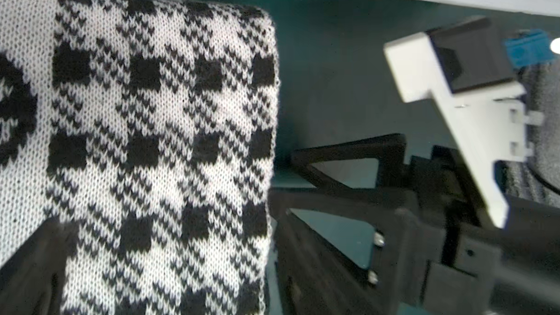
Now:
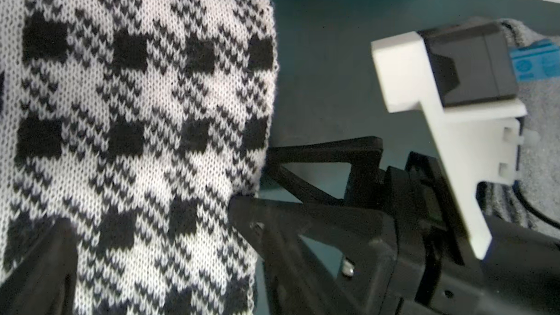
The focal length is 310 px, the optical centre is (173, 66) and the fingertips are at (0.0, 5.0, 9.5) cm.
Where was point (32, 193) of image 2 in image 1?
[61, 200]
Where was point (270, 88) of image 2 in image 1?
[273, 101]
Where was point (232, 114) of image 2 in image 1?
[239, 127]
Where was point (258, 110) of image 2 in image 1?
[263, 122]
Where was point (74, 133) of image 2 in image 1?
[97, 147]
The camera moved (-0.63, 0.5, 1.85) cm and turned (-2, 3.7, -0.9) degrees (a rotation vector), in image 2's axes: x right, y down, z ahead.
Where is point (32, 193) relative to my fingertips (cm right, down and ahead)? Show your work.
Match in image 1: (61, 200)
Lens distortion: small
Corrected for the turn = (61, 200) rotated by (2, -3.7, 0.9) degrees = (38, 189)
Parallax in x = 38 − 32 = 6 px, too small to triangulate
Depth by eye ≈ 13.5 cm
Right of the camera ≈ -6.2 cm
Down from the camera ≈ 5.2 cm
Offset = (right, down, depth) − fingertips = (-6.2, 5.2, 13.5) − (0.0, 5.0, 9.5) = (-6.2, 0.2, 4.0) cm
Between the fingers? no
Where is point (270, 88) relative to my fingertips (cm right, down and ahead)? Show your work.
Match in image 1: (273, 101)
Lens distortion: small
Corrected for the turn = (273, 101) rotated by (2, -3.7, 0.9) degrees = (251, 91)
Parallax in x = 251 − 270 = -19 px
Pixels from centre = 251 − 173 = 78 px
Depth = (focal length × move right − pixels from centre × move ahead) / parallax = (310 × (-0.63) − 78 × 1.85) / (-19) = (-195.3 − 144.3) / (-19) = -339.6 / (-19) = 17.9 cm
Right of the camera = (x − centre x) × depth / focal length = (270 − 173) × 17.9 / 310 = 5.6 cm
Down from the camera = (y − centre y) × depth / focal length = (88 − 66) × 17.9 / 310 = 1.3 cm
Offset = (right, down, depth) − fingertips = (5.6, 1.3, 17.9) − (0.0, 5.0, 9.5) = (5.6, -3.7, 8.4) cm
Between the fingers? no
